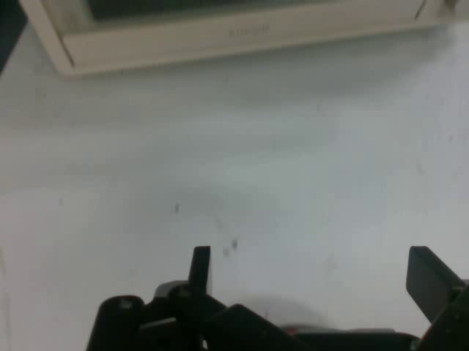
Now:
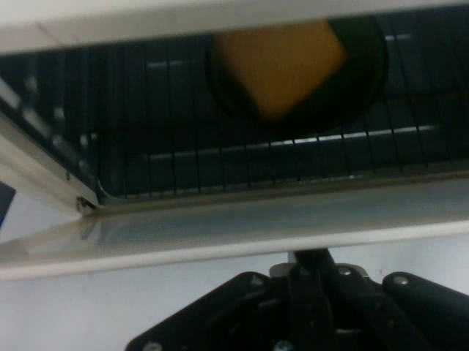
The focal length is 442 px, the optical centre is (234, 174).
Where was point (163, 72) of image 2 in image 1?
out of view
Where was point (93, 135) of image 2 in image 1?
out of view
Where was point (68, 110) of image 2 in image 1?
out of view
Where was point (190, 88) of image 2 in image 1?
out of view
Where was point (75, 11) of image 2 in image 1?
out of view
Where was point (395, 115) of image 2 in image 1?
out of view
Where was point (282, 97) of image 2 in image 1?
out of view
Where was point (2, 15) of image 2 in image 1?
out of view
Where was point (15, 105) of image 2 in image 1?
out of view
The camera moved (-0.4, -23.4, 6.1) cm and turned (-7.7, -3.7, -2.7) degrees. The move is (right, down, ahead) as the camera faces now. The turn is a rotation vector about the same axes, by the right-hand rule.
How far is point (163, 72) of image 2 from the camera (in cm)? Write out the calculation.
Match in image 1: out of view, so can't triangulate
Depth by eye ≈ 47.9 cm
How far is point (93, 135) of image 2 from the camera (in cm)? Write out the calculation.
Match in image 1: out of view, so can't triangulate
Depth by eye ≈ 41.8 cm
